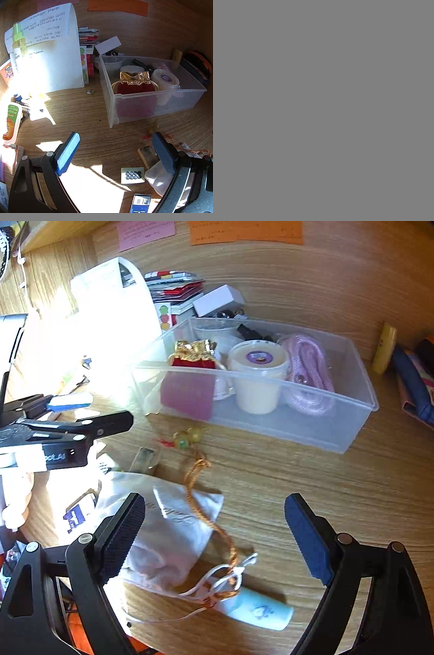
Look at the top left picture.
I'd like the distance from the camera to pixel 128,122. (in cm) About 19cm from the camera.
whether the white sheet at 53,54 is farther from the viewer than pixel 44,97 Nope
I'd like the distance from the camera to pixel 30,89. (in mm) Depth: 208mm.
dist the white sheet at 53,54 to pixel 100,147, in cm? 22cm or so.
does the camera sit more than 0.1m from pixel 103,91 Yep
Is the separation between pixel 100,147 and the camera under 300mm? Yep
